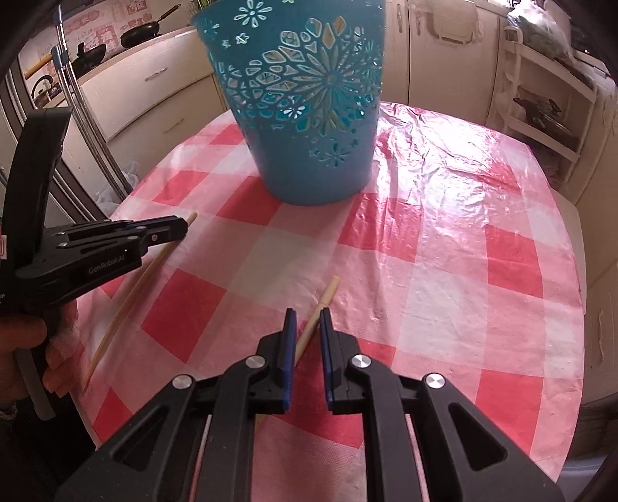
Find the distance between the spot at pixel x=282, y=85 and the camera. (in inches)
3.9 in
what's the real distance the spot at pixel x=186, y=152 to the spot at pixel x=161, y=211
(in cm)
12.0 cm
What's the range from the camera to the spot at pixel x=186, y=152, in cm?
28.0 cm
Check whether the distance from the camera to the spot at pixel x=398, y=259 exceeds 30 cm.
No
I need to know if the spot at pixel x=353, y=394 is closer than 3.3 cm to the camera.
No
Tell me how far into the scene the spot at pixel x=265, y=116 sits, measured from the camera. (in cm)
12.0 cm
